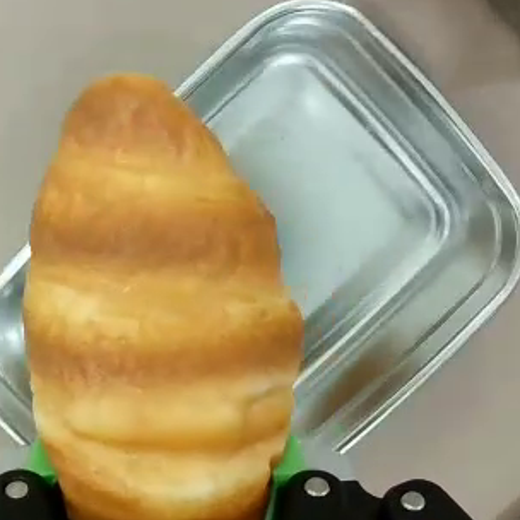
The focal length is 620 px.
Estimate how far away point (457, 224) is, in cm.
22.4
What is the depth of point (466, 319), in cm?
19.4
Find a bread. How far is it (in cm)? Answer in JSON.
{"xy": [159, 322], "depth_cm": 9.7}
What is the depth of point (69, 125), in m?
0.110
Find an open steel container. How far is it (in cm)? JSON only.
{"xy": [373, 173], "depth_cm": 23.8}
